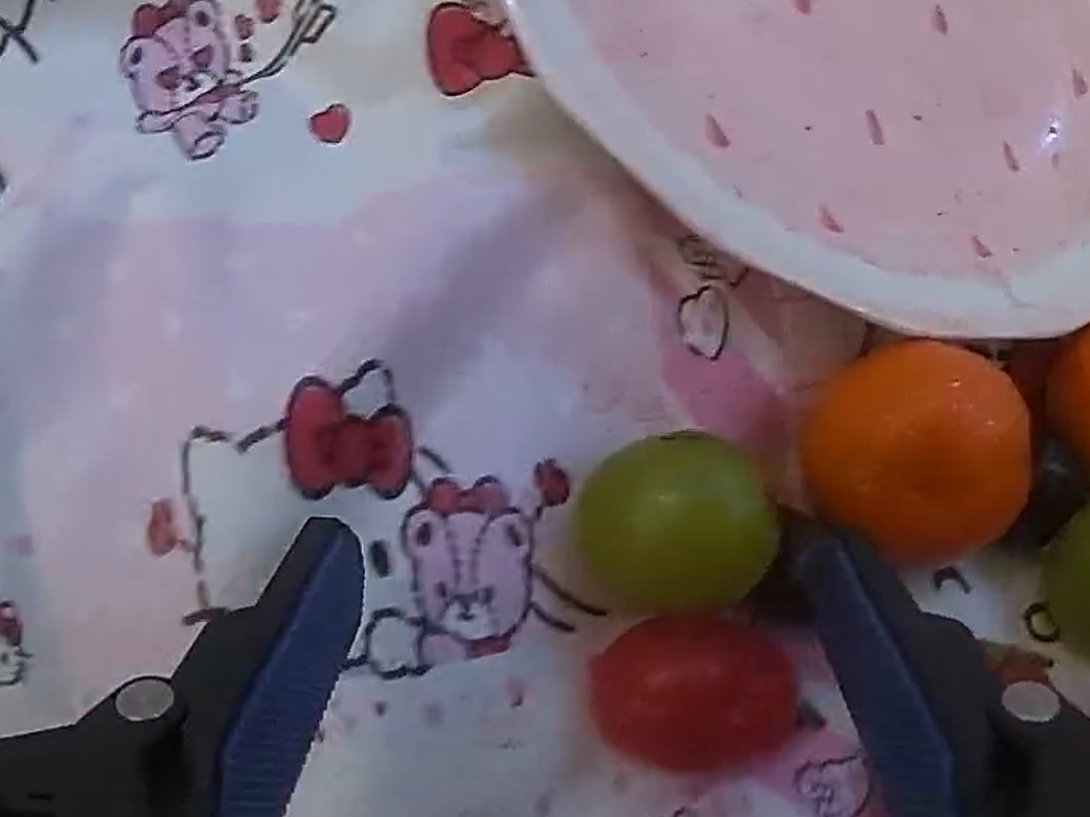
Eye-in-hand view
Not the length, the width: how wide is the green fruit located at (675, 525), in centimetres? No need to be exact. 3 centimetres or so.
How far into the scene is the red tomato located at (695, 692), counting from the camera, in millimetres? Depth: 122 millimetres.
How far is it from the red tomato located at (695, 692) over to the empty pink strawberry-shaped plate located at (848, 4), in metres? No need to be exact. 0.16 metres
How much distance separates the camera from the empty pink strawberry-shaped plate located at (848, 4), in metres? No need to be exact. 0.19 metres from the camera.
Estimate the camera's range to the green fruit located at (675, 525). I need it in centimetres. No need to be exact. Looks like 12 centimetres.
